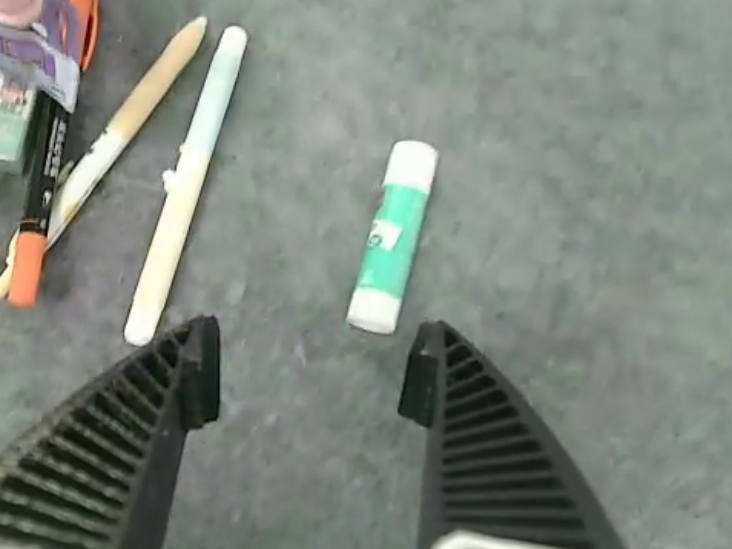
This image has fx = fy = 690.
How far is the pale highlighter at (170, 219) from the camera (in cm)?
29.8
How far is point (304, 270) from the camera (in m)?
0.29
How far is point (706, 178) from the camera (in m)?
0.34
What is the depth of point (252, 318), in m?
0.28
